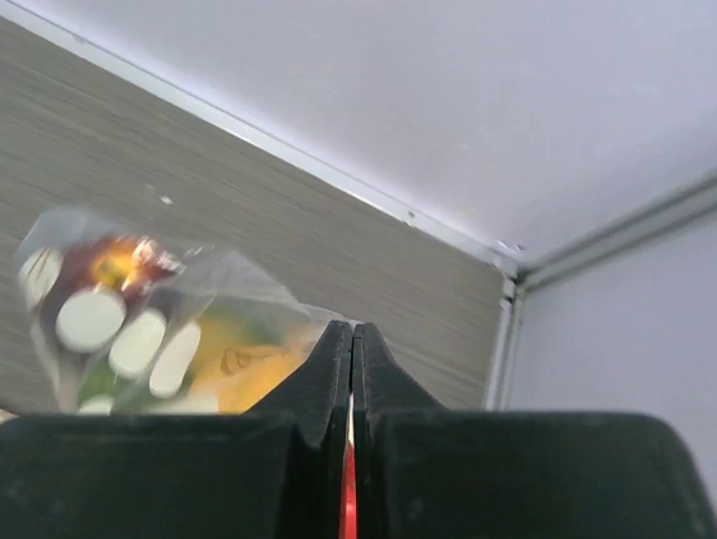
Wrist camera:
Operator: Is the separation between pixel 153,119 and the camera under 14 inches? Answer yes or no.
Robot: no
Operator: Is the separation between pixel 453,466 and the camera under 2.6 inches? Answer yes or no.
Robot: yes
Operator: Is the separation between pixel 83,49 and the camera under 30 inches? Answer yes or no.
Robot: yes
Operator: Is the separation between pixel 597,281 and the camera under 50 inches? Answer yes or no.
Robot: yes
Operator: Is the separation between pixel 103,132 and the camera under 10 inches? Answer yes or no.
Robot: no
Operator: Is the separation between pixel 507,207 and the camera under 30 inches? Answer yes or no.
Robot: yes
